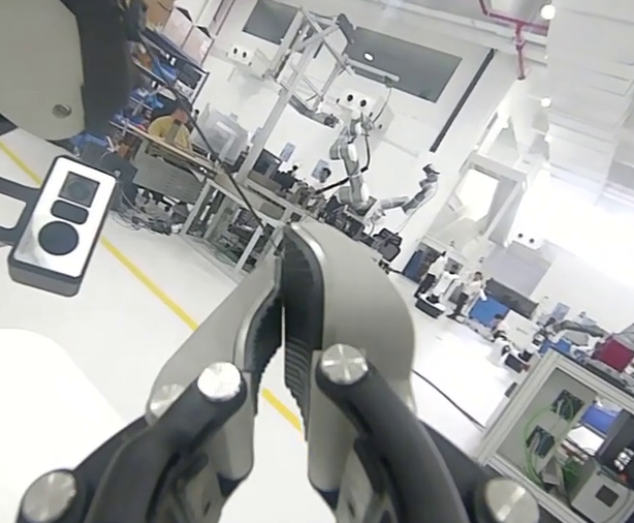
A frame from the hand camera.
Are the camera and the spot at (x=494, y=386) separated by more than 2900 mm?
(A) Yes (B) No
A
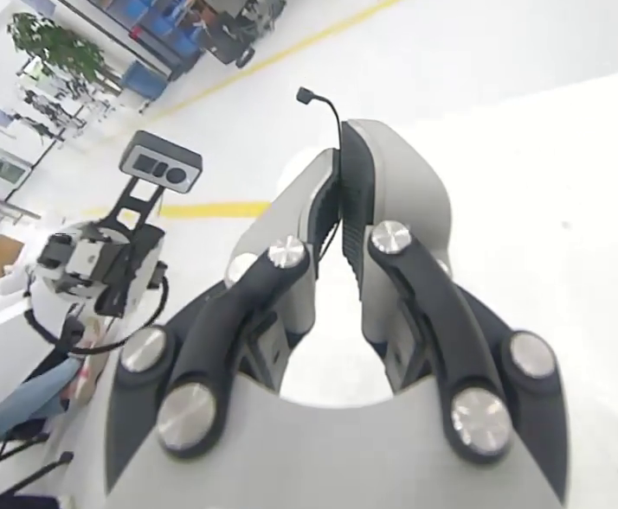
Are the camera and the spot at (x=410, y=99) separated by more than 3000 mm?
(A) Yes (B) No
B
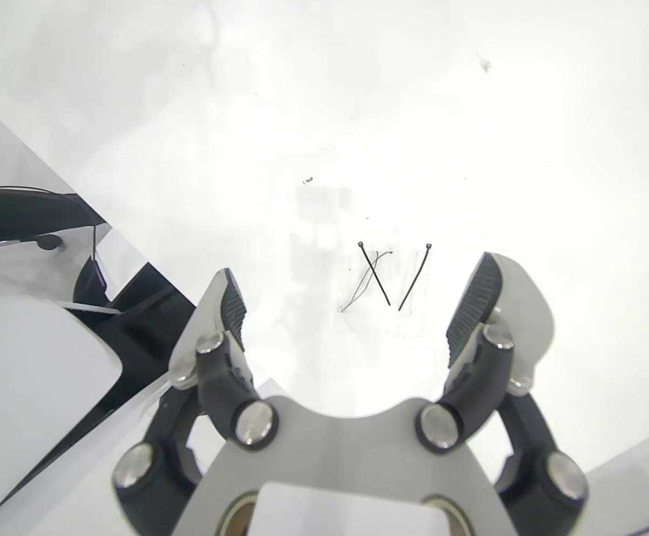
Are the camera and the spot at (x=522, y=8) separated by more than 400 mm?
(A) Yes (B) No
B
